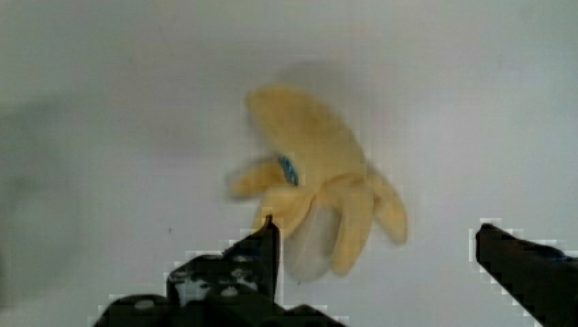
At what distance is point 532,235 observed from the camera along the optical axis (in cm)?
24.2

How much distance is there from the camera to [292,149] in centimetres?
24.0

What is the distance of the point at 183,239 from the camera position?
0.24 m

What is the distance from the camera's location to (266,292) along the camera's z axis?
0.374ft

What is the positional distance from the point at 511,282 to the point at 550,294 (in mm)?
19

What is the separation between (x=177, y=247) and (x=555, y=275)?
187 millimetres

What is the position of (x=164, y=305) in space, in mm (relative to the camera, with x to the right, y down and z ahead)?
(-29, 33, 93)

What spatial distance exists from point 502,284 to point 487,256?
1.0 cm

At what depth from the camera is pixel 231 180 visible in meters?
0.25

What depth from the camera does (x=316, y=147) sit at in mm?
241

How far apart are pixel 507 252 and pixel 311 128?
0.12 meters

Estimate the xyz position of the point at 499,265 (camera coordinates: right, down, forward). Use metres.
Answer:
(0.071, 0.037, 0.148)

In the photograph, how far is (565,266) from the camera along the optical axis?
0.12m

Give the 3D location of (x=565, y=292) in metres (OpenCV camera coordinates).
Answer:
(0.076, 0.038, 0.118)

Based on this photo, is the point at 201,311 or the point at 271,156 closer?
the point at 201,311

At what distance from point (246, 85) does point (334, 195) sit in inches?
3.28

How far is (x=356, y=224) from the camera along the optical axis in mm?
238

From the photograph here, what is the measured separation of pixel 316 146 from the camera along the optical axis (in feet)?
0.79
